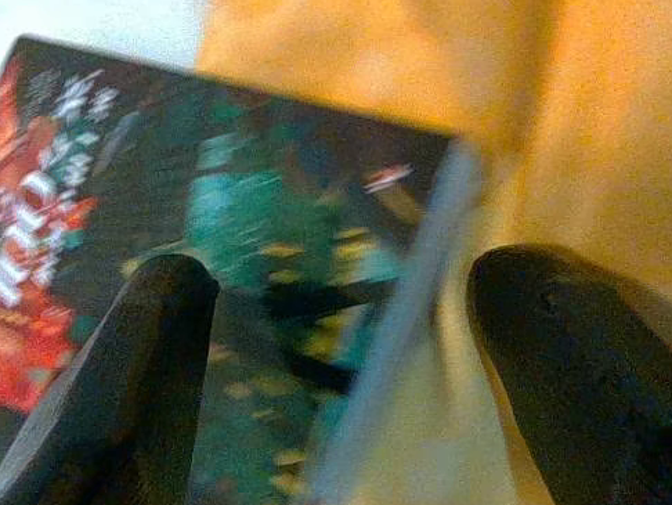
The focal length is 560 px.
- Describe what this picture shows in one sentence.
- A blurry close-up shows two dark gripper fingers over a flat, rectangular item with a dark, colourful printed cover, next to a yellow-orange surface.
- What's the camera's distance to pixel (559, 484) in cm?
- 8.1 cm
- Which one's nearer, the book seen at (216, 205) or pixel (483, 199)?
- pixel (483, 199)
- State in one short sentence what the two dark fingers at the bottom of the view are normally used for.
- They are used for grasping and holding objects.
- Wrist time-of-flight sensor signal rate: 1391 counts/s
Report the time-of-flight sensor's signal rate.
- 1391 counts/s
- How far are the book seen at (216, 205) and pixel (220, 145) from each other in cm?
- 1.4 cm
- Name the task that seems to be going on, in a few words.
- Possibly picking up a flat printed item
